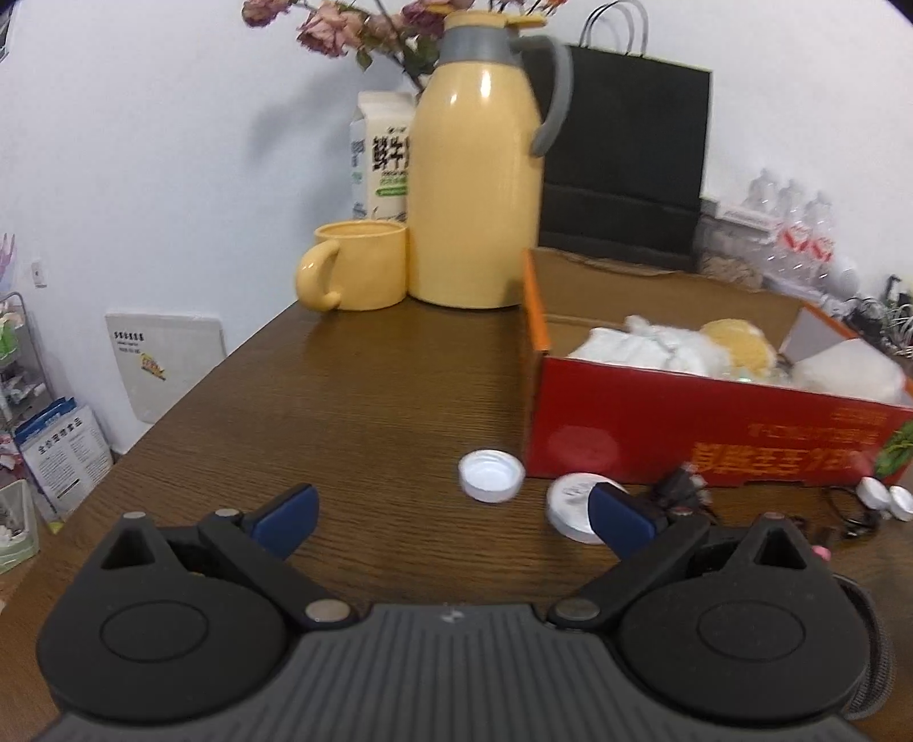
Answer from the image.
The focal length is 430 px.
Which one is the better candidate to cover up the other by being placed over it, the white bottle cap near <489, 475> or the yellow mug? The yellow mug.
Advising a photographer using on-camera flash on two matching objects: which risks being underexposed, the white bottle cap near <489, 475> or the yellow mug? The yellow mug.
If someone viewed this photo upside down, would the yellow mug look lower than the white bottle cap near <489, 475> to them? Yes.
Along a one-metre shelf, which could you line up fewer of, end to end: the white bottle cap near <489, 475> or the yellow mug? The yellow mug.
